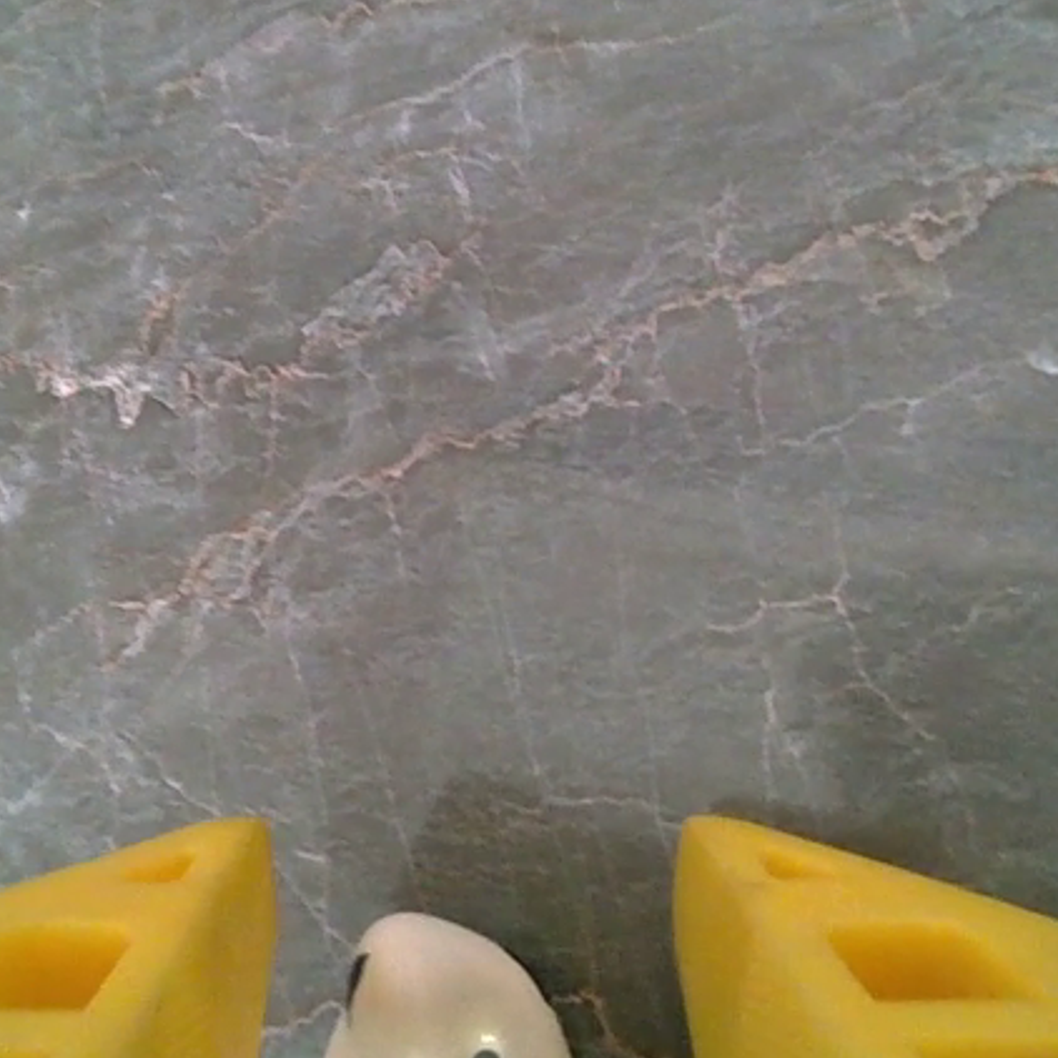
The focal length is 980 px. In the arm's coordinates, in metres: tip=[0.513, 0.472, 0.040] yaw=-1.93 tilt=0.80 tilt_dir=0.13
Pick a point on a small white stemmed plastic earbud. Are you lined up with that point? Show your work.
Small white stemmed plastic earbud: at (437, 996)
Going straight down, the gripper lands at: (519, 849)
Offset right in the picture: about -0.006 m
Offset up in the picture: about -0.013 m
Picture right, in the arm's axes = (cos(yaw), sin(yaw)) = (cos(-1.93), sin(-1.93)) = (-0.352, -0.936)
Picture up, in the arm's axes = (-sin(yaw), cos(yaw)) = (0.936, -0.352)
Move = offset right * picture right + offset up * picture up = -0.006 * (-0.352, -0.936) + (-0.013) * (0.936, -0.352) = (-0.010, 0.010) m
Goal = tip + move = (0.513, 0.472) + (-0.010, 0.010) = (0.503, 0.482) m
Length of the move = sqrt((-0.010)^2 + 0.010^2) = 0.014 m
Lined up (within 0.02 m)? 0.014 < 0.02, so yes
